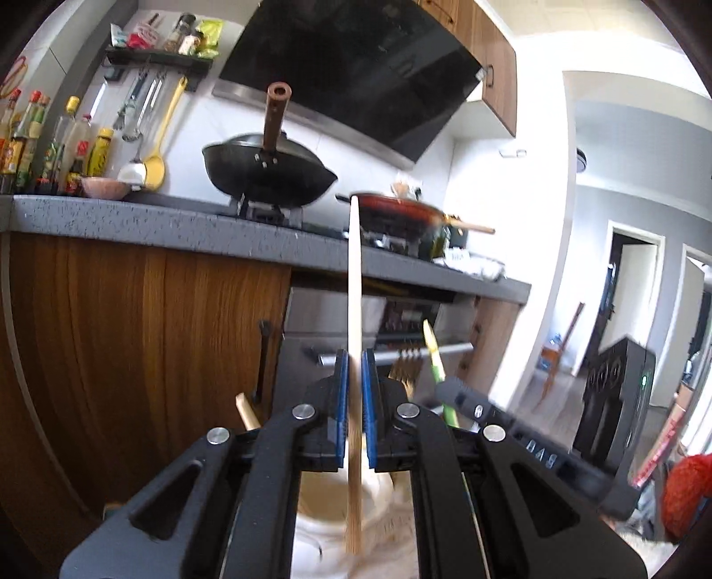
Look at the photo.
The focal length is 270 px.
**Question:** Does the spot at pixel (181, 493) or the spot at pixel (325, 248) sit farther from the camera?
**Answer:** the spot at pixel (325, 248)

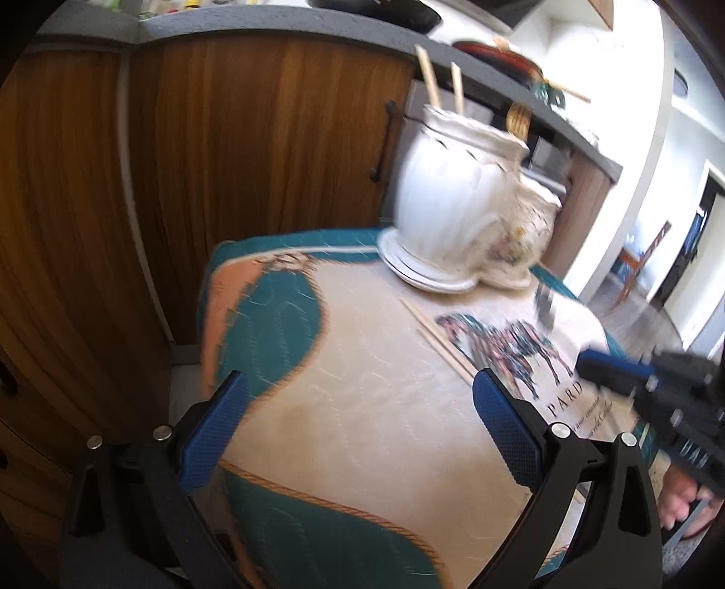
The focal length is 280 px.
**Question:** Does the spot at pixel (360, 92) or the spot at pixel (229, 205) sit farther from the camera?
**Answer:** the spot at pixel (229, 205)

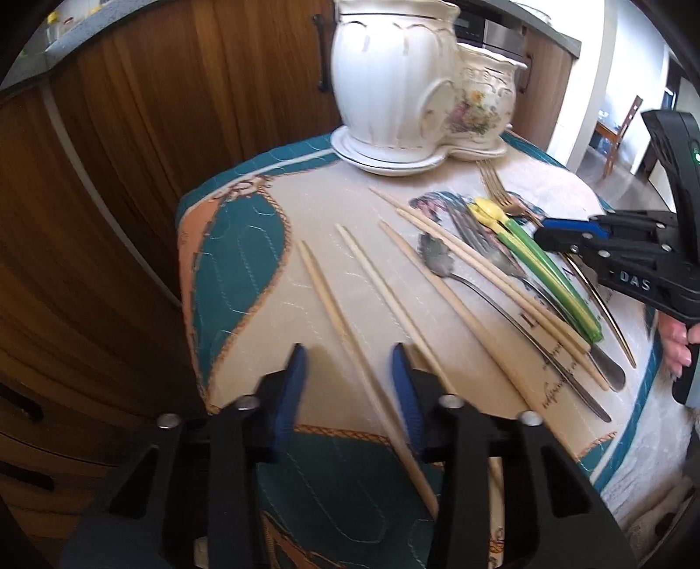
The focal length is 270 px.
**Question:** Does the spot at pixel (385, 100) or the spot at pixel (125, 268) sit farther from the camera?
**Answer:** the spot at pixel (125, 268)

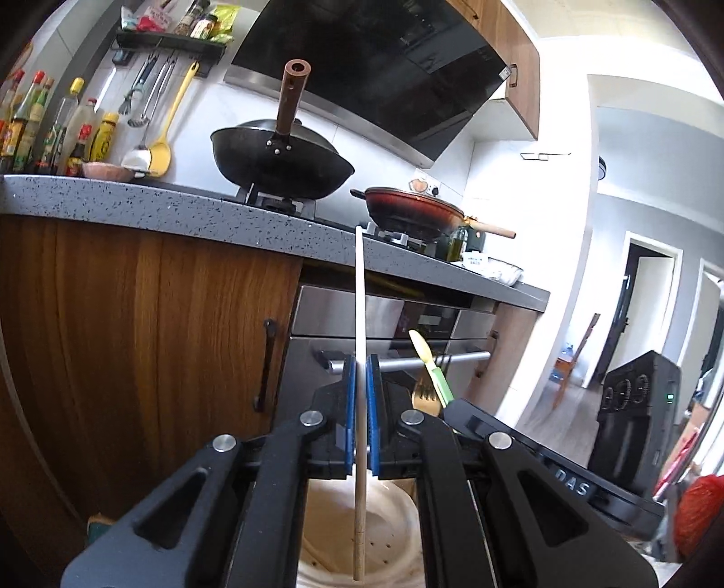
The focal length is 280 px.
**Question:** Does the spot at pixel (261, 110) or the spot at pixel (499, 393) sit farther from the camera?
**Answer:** the spot at pixel (499, 393)

